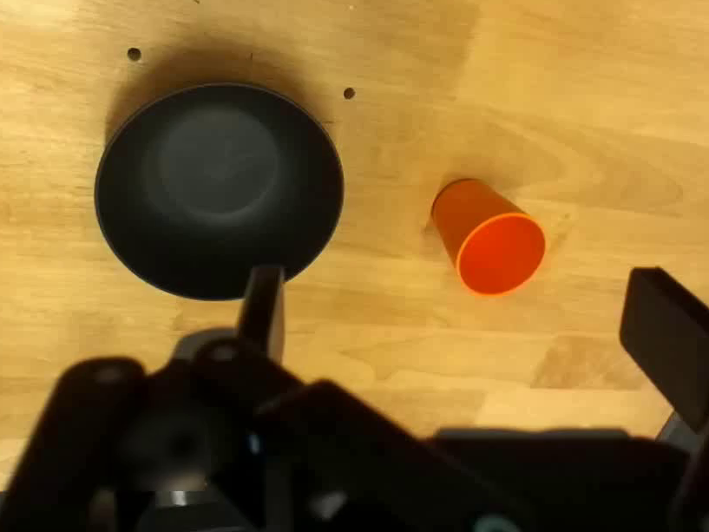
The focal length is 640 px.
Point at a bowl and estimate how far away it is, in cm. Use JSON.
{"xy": [219, 176], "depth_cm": 50.8}
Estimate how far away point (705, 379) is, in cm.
12.7
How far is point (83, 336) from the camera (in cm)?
55.5
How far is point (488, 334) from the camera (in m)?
0.658
